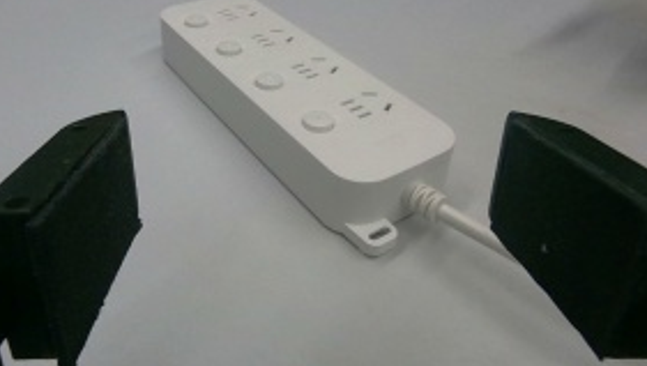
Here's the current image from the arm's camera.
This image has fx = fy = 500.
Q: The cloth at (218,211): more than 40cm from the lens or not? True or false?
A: No cloth visible
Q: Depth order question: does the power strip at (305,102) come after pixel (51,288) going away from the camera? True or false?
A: True
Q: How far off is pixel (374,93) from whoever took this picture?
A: 25.2cm
